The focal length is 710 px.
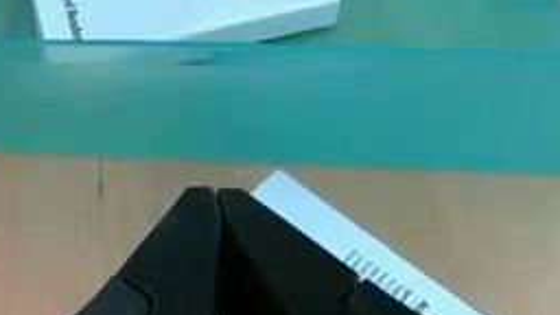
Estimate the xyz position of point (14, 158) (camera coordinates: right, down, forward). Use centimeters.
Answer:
(-9.5, 0.1, 24.2)

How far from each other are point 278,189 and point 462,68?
65mm

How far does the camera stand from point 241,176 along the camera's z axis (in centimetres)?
24.9

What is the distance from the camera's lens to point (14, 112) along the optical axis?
22.0 cm

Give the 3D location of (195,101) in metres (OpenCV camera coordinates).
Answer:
(-0.026, -0.017, 0.216)

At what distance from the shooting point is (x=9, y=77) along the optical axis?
20.3 centimetres

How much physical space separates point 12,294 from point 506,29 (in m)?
0.214

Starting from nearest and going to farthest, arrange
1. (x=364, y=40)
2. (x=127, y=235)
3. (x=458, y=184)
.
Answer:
1. (x=127, y=235)
2. (x=458, y=184)
3. (x=364, y=40)

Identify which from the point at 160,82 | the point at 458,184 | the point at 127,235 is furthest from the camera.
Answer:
the point at 458,184

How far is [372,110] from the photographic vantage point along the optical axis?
22.2 centimetres

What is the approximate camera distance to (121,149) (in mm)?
242

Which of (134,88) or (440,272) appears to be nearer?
(134,88)

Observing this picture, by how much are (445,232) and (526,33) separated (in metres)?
0.102

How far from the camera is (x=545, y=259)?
0.243 meters

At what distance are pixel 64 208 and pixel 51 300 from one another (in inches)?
1.29

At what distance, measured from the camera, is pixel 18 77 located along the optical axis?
203 mm

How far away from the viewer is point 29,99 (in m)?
0.213

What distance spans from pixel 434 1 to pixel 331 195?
0.108m

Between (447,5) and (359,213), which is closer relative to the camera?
(359,213)

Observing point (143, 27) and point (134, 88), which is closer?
point (134, 88)

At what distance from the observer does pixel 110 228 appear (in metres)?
0.231

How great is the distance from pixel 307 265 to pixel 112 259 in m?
0.157

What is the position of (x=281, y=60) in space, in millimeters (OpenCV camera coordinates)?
(0, -27, 197)
